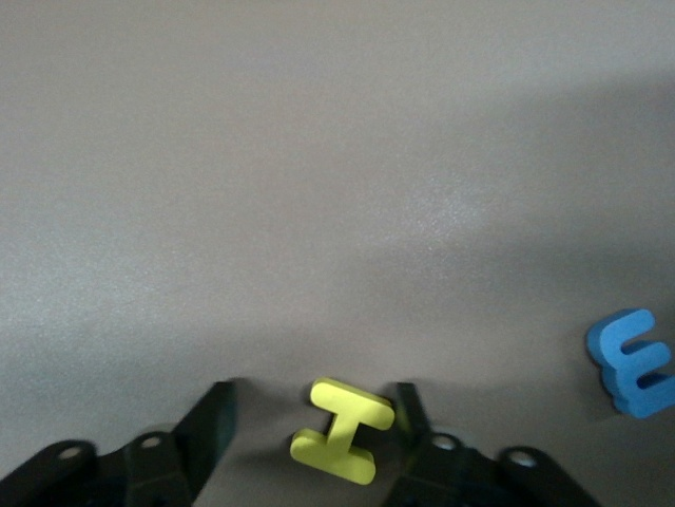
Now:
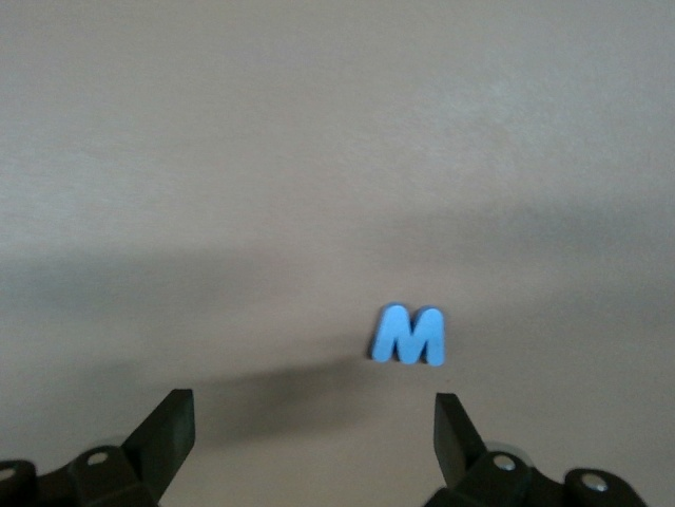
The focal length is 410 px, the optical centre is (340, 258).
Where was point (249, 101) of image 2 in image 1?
[187, 243]
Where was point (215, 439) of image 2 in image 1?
out of view
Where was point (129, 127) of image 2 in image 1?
[35, 296]
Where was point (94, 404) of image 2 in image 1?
out of view
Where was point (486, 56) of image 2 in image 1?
[487, 144]
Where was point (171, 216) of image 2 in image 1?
[94, 406]
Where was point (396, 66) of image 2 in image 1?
[371, 172]
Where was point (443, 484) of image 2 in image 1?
on the gripper
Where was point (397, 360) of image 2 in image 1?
out of view
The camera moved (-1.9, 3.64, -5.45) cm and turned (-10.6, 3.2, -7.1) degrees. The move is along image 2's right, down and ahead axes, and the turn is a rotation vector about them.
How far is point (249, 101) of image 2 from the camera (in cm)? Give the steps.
Match in image 1: (187, 243)
Lens distortion: small
With the camera's turn undone = (187, 243) rotated by (10.6, -3.2, 7.1) degrees = (163, 143)
Parallax in x = 163 - 249 = -86 px
Pixels from centre = 163 - 340 = -177 px
Depth = (focal length * move right - pixels from centre * move ahead) / parallax = (410 * (-1.9) - (-177) * (-5.45)) / (-86) = (-779 - 964.65) / (-86) = -1743.65 / (-86) = 20.3 cm
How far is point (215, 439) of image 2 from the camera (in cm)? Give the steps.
Match in image 1: out of view, so can't triangulate
Depth ≈ 22.2 cm
